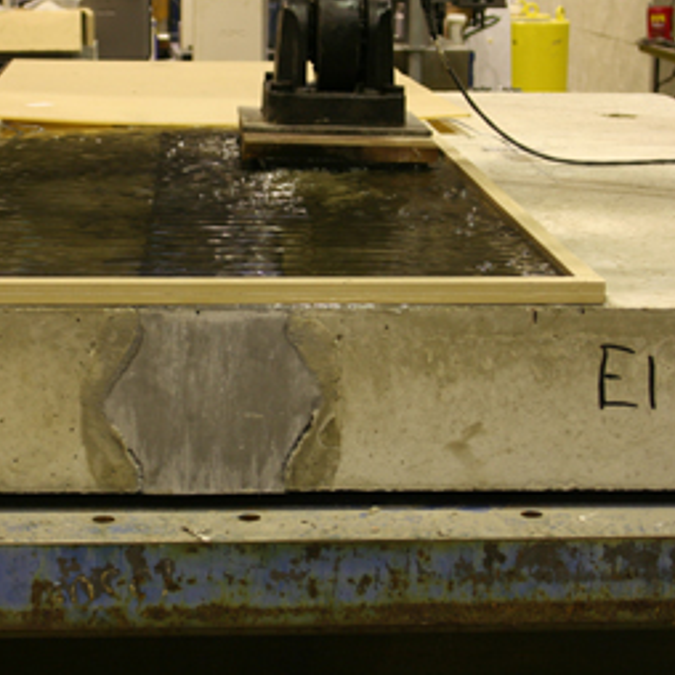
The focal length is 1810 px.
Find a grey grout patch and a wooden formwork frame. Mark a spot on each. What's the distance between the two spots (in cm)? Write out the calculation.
Grey grout patch: pixel (213, 402), depth ≈ 252.3 cm
Wooden formwork frame: pixel (195, 288), depth ≈ 251.8 cm
Offset across the image ≈ 16.1 cm
Depth offset = 252.3 - 251.8 = 0.5 cm
Distance = √(offset across the image² + depth offset²) = √(16.1² + 0.5²) = 16.1 cm
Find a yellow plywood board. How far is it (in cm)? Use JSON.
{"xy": [144, 94], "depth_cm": 365.7}
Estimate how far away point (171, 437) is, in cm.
253.0
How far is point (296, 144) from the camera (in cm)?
314.3
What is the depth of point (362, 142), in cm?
314.3
